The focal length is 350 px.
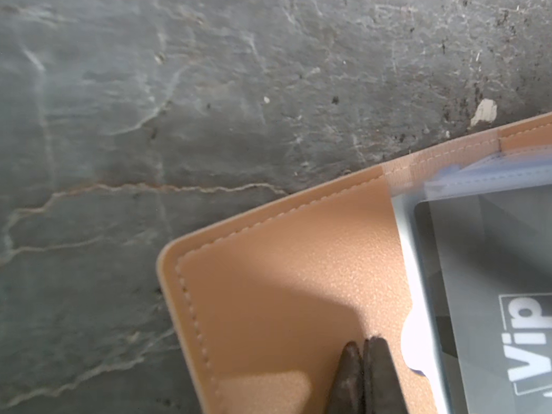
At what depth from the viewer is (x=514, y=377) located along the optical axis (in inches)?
3.47

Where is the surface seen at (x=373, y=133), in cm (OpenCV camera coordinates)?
(2.7, -2.0, 9.6)

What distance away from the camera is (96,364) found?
0.089 m

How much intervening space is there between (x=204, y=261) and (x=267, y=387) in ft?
0.107

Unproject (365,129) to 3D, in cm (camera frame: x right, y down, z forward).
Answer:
(2.5, -2.0, 9.5)

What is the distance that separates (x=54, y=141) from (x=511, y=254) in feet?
0.340

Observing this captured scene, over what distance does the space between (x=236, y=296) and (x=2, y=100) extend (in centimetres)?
5.6

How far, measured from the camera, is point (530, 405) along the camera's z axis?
0.088m

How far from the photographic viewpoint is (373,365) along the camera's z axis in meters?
0.083

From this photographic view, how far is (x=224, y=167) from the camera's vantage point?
0.088 m

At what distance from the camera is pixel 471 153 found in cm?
10.2

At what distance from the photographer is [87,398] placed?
0.293ft

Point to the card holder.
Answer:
(288, 304)

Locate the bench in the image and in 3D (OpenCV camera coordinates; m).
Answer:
[135, 30], at (-0.028, -0.035, 0.080)

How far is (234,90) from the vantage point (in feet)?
0.283

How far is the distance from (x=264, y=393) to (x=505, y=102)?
0.112 meters
